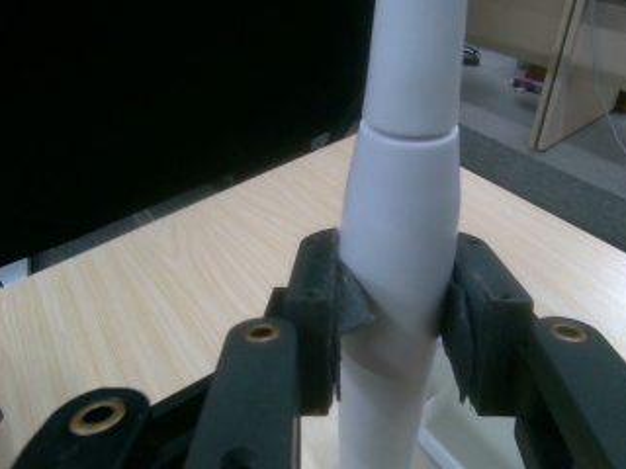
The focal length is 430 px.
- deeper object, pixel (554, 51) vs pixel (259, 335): pixel (554, 51)
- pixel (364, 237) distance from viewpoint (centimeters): 8.5
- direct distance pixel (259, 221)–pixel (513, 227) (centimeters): 28.8
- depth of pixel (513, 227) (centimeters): 44.7
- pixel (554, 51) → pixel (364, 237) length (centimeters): 154.8
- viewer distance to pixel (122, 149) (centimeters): 60.7
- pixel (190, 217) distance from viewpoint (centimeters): 52.9
